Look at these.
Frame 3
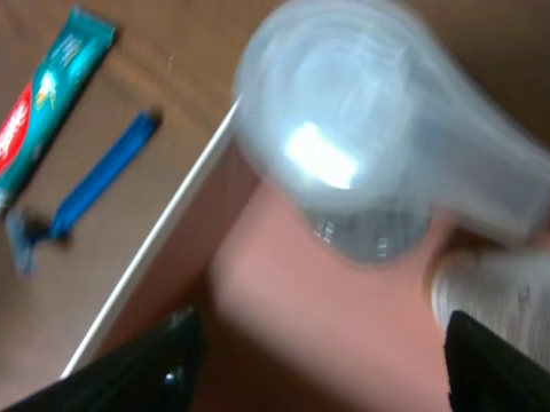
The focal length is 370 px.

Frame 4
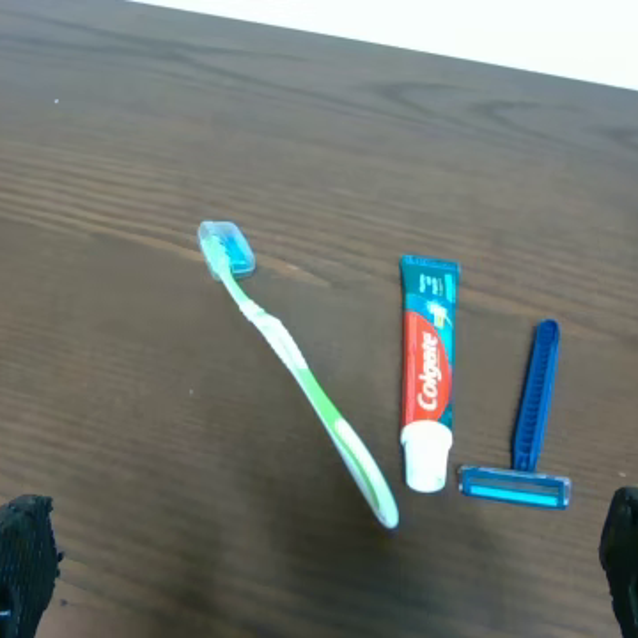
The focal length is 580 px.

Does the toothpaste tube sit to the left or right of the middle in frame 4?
right
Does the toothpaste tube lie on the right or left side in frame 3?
left
